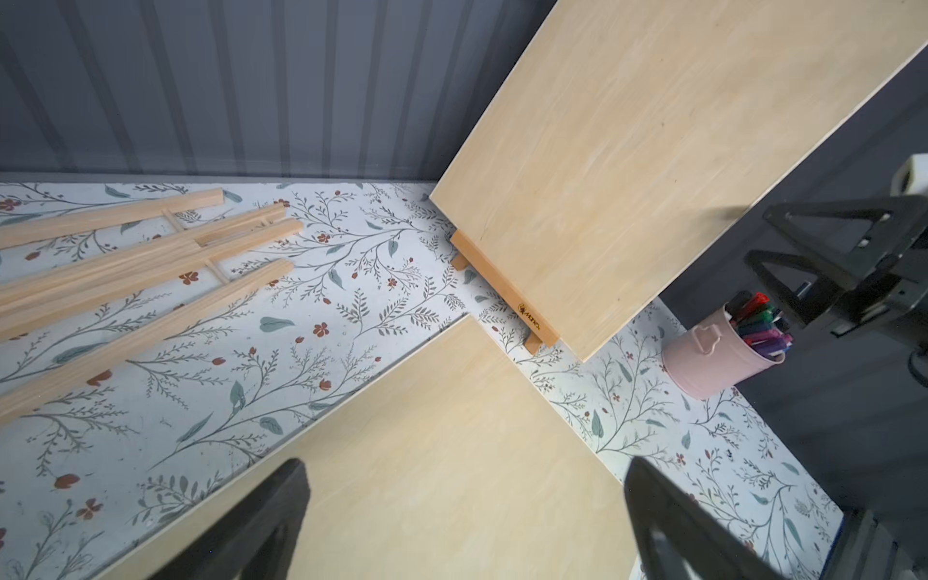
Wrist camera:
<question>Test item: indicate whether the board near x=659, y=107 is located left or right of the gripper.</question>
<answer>right</answer>
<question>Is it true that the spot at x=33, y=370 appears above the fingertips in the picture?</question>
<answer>yes</answer>
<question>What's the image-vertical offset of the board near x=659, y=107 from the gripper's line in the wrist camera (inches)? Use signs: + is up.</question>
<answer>3.7</answer>
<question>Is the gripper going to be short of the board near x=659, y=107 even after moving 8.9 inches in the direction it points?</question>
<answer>yes</answer>
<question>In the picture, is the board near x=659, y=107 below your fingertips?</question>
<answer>no</answer>
